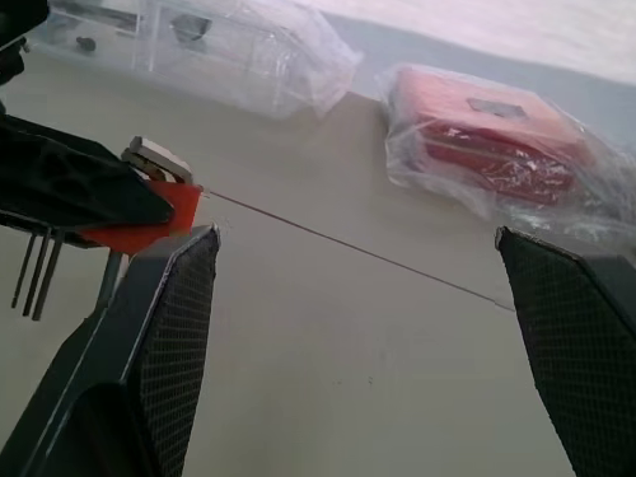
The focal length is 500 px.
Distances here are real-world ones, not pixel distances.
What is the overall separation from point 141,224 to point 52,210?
0.025 meters

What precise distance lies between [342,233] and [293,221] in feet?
0.120

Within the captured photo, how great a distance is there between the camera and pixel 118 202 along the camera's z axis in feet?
0.474

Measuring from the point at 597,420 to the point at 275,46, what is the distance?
0.482 m

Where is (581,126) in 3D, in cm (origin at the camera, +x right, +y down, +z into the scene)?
(28.3, -12.1, 54.7)

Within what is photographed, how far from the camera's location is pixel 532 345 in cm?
9.0

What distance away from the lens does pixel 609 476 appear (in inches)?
2.73

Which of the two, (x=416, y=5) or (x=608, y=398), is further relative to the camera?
(x=416, y=5)

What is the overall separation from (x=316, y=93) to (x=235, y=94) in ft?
0.306

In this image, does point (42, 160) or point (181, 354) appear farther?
point (42, 160)

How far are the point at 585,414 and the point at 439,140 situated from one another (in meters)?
0.414

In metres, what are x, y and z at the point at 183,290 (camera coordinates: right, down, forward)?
(-0.021, 0.008, 0.077)

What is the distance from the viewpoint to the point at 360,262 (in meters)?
0.337

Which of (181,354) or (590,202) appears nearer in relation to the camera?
(181,354)

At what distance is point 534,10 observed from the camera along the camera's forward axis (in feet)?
2.437

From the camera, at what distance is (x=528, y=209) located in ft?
1.485

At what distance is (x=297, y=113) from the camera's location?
0.542 meters

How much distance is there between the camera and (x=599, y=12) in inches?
28.84

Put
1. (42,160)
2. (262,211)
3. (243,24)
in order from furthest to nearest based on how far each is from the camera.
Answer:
1. (243,24)
2. (262,211)
3. (42,160)

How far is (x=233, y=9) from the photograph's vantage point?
507mm

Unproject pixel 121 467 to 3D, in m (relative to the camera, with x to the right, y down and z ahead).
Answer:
(-0.024, 0.028, 0.062)

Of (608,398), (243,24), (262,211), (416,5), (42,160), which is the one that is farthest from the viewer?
(416,5)

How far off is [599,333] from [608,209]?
1.335 ft
